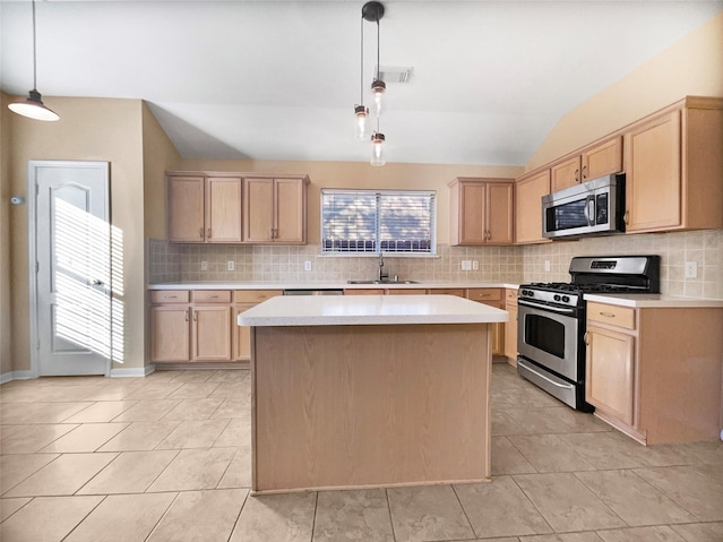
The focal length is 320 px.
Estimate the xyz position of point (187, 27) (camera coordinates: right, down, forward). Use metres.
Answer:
(-1.40, -1.95, 2.60)

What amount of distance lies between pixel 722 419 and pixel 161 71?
16.8 ft

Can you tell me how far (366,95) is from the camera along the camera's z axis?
10.7ft

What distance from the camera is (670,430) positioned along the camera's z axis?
2080 mm

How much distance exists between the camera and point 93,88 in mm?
3157

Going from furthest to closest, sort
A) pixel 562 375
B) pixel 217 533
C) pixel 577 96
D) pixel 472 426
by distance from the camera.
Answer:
pixel 577 96, pixel 562 375, pixel 472 426, pixel 217 533

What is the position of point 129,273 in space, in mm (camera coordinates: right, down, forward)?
(-2371, 24, 3313)

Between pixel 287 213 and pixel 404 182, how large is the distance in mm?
1555

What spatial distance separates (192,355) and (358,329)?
2661mm

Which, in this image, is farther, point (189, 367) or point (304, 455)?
point (189, 367)

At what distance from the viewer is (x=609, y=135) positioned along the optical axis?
8.36 feet

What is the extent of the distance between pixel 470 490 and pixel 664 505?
2.94 feet

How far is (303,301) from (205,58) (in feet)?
8.12

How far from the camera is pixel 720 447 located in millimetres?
2019

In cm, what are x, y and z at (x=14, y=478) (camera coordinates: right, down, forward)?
(-188, 112, 175)

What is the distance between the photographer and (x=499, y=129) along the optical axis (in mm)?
3746

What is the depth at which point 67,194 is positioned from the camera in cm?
325

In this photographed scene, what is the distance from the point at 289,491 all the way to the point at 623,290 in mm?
2895

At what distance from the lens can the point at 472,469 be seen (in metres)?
1.69

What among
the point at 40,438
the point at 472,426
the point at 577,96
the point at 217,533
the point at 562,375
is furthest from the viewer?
the point at 577,96

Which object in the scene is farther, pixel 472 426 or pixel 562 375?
pixel 562 375

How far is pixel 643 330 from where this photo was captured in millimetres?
2068

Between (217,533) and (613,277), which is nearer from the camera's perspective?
(217,533)
